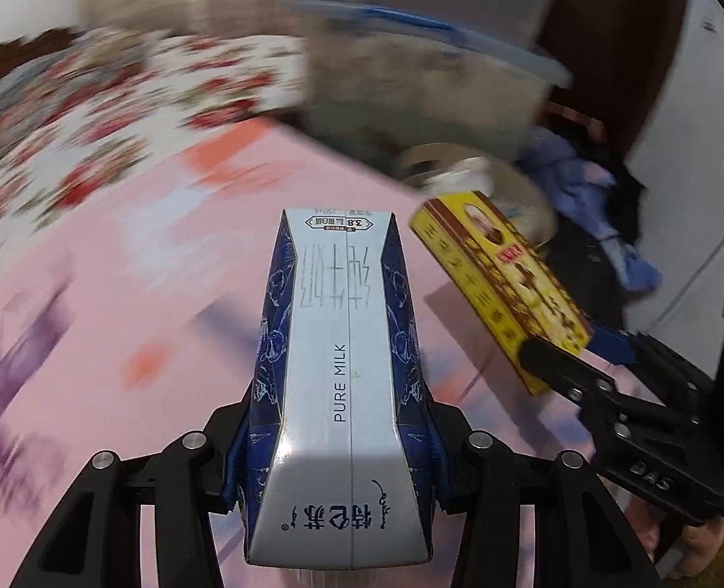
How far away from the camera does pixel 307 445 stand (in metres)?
0.072

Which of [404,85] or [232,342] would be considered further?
[404,85]

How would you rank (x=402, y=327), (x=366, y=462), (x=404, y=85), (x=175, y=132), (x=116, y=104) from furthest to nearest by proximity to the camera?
(x=116, y=104), (x=175, y=132), (x=404, y=85), (x=402, y=327), (x=366, y=462)

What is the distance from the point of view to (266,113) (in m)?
0.573

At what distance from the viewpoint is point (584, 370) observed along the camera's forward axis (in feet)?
0.365

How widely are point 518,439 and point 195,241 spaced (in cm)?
30.5

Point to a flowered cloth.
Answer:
(58, 133)

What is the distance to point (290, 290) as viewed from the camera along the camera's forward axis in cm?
10.0

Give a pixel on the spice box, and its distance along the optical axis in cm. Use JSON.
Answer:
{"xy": [499, 285], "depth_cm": 15.3}

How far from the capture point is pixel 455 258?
0.553ft

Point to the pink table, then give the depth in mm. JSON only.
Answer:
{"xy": [111, 275], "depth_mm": 224}

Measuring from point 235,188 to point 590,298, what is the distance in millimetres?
736

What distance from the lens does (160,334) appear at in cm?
19.8

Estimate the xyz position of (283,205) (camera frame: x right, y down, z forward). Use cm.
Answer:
(-7.5, -8.5, 29.5)

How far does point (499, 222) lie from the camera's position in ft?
0.579

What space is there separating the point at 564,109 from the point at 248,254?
1200 mm

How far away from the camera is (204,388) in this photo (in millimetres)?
181

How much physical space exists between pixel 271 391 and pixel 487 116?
504 millimetres

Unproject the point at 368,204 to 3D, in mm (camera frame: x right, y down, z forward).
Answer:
(7, -87, 304)

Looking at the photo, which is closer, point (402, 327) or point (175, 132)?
point (402, 327)
